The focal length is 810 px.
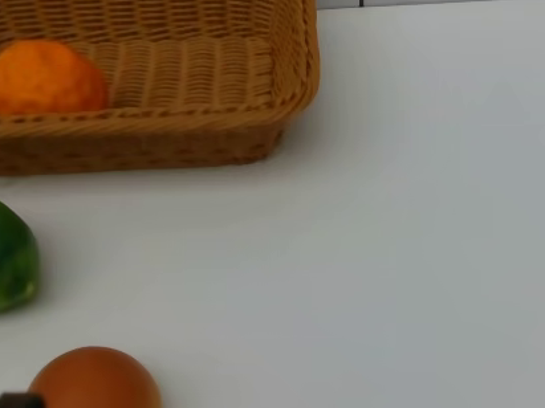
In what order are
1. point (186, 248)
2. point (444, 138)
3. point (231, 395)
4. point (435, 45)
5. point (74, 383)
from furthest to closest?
1. point (435, 45)
2. point (444, 138)
3. point (186, 248)
4. point (231, 395)
5. point (74, 383)

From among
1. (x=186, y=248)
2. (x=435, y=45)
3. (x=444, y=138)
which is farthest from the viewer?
(x=435, y=45)

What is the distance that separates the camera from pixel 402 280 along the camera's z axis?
480 mm

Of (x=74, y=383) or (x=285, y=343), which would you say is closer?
(x=74, y=383)

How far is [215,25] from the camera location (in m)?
0.66

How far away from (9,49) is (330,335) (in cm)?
26.7

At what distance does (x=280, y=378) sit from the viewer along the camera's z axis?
43.9 cm

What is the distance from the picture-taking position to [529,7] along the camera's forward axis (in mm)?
669

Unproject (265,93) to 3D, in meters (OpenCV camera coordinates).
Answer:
(-0.005, -0.083, 0.606)

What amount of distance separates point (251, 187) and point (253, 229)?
3.8 cm

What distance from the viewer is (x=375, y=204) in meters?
0.52

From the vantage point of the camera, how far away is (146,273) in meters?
0.50

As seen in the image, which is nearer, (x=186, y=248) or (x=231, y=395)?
(x=231, y=395)

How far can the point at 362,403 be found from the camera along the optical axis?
1.397ft

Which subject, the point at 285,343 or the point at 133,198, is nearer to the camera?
the point at 285,343

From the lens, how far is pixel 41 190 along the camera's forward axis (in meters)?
0.55

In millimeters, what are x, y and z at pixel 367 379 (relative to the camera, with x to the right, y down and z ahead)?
(52, 95, 435)

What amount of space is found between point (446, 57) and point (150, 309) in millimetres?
311

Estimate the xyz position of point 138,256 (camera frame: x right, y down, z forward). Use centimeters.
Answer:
(-8.3, 3.3, 50.6)

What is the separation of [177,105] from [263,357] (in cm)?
23.4

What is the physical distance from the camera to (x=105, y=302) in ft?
1.58

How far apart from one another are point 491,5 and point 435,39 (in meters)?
0.07
